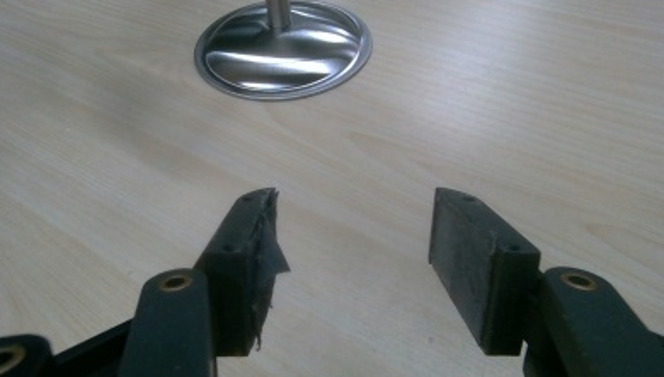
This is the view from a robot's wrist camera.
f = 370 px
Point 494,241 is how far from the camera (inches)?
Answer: Close to 2.9 inches.
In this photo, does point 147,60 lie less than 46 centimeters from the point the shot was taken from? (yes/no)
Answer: Yes
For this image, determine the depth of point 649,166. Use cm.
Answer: That's 23.2 centimeters.
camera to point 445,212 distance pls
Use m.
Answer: The depth is 0.094 meters.
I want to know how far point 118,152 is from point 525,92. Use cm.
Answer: Roughly 29.2 centimeters in a straight line.
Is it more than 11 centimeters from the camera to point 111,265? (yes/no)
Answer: Yes
